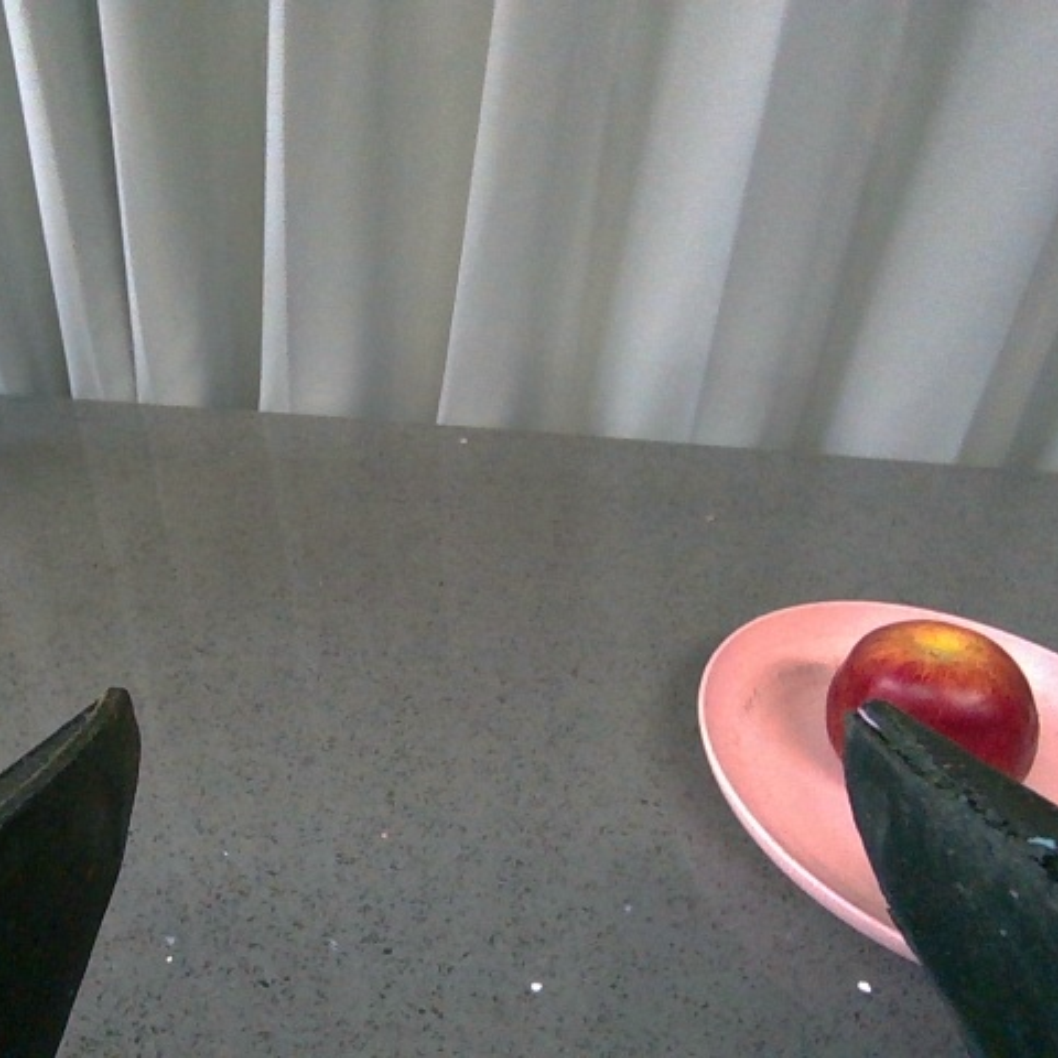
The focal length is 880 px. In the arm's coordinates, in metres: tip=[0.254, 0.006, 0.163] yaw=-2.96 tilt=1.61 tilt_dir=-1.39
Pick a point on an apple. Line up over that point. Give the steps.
Apple: pixel (935, 671)
Where the gripper would land: below the image
Error right in the image ≈ 0.221 m
Error up in the image ≈ 0.218 m
Image right, in the arm's axes = (cos(yaw), sin(yaw)) = (cos(-2.96), sin(-2.96)) = (-0.984, -0.181)
Image up, in the arm's axes = (-sin(yaw), cos(yaw)) = (0.181, -0.984)
Move = error right × image right + error up × image up = 0.221 × (-0.984, -0.181) + 0.218 × (0.181, -0.984) = (-0.178, -0.255) m
Goal = tip + move = (0.254, 0.006) + (-0.178, -0.255) = (0.076, -0.249) m
Distance to move = √((-0.178)² + (-0.255)²) = 0.311 m
Lined up before moving (within 0.02 m)? 0.311 ≥ 0.02, so no
